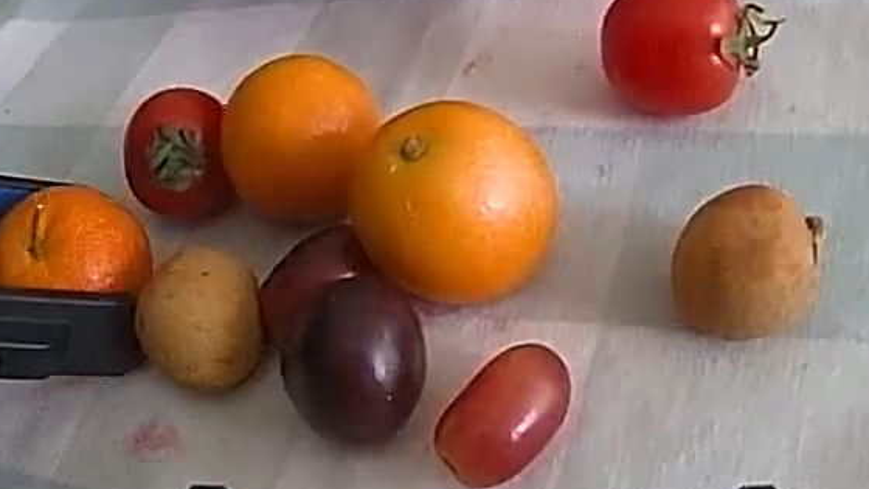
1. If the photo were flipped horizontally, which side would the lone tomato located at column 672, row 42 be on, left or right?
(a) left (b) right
(a)
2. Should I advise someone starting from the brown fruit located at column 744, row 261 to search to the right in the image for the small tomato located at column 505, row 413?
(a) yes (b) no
(b)
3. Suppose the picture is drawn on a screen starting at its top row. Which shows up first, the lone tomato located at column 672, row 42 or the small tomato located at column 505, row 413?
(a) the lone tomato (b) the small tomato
(a)
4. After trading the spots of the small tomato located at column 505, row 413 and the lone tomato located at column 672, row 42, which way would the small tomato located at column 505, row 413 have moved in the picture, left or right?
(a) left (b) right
(b)
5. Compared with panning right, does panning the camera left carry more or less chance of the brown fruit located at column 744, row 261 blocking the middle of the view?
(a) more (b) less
(b)
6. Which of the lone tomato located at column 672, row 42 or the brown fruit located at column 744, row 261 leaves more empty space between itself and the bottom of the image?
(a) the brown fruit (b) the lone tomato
(b)
